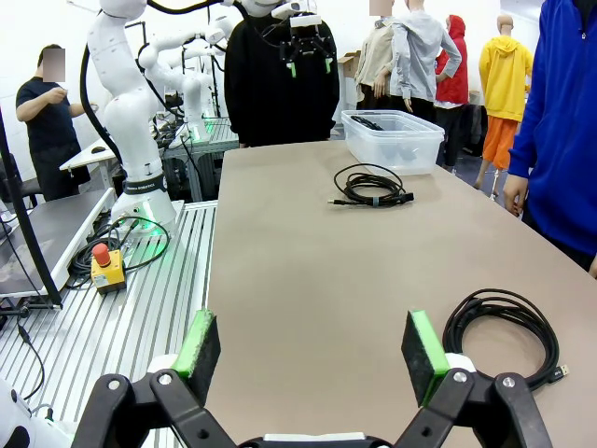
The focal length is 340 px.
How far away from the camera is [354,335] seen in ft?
1.200

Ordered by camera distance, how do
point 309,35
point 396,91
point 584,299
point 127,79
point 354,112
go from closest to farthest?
point 584,299
point 127,79
point 309,35
point 354,112
point 396,91

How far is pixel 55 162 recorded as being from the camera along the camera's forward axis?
1590 millimetres

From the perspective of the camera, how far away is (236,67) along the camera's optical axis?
1126mm

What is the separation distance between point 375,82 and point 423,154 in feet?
5.227

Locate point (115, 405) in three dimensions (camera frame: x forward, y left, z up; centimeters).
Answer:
(8.2, 5.6, -5.2)

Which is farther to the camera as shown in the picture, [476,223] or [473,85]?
[473,85]

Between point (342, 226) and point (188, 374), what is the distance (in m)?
0.506

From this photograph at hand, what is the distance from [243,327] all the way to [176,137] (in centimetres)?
189.4

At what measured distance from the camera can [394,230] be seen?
0.572 m

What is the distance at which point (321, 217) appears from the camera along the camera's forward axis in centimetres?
62.7

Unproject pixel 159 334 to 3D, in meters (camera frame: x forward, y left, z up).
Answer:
(0.568, 0.262, -0.188)

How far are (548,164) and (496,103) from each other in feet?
7.731

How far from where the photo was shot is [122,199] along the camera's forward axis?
883mm

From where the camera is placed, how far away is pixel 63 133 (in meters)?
1.614

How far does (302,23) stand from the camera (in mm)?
711

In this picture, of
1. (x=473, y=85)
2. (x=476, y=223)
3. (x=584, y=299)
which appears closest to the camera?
(x=584, y=299)

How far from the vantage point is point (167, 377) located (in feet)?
0.322

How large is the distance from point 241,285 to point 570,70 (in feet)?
2.430

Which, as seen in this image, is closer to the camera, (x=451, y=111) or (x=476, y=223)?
(x=476, y=223)

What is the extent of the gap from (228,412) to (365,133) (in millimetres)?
679

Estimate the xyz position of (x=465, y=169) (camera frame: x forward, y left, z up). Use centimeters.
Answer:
(356.2, -191.8, 75.3)

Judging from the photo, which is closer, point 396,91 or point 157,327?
point 157,327
